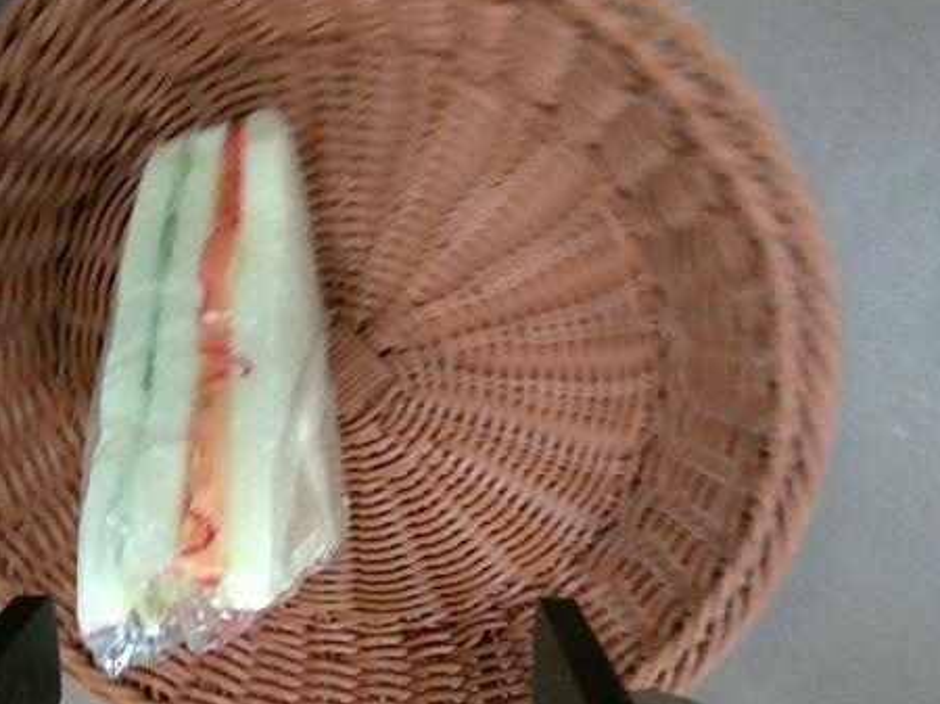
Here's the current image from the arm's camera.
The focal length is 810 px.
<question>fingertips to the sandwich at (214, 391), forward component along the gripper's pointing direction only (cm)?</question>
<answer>5.8 cm</answer>
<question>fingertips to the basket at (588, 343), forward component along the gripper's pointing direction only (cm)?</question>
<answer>11.4 cm</answer>
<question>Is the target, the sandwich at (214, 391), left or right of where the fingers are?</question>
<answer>left</answer>
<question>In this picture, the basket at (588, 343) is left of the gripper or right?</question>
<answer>right</answer>
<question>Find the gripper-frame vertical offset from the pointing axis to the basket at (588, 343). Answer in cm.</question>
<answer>up by 3.7 cm</answer>
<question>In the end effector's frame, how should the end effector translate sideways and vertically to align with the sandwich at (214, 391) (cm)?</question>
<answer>left by 2.7 cm, then up by 3.3 cm</answer>
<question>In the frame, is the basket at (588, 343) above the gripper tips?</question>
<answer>yes</answer>
